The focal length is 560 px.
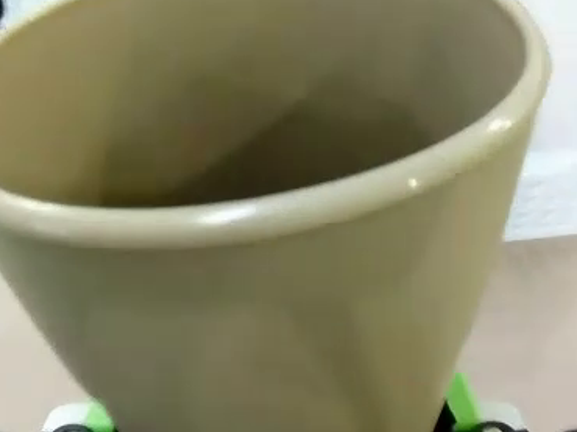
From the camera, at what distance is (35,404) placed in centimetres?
23.8

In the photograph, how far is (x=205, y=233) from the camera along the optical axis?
0.05 m

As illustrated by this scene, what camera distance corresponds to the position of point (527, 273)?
0.827 feet

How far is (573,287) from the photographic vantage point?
24.0 centimetres

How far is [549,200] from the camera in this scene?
0.23m

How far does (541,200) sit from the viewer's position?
23.1 cm
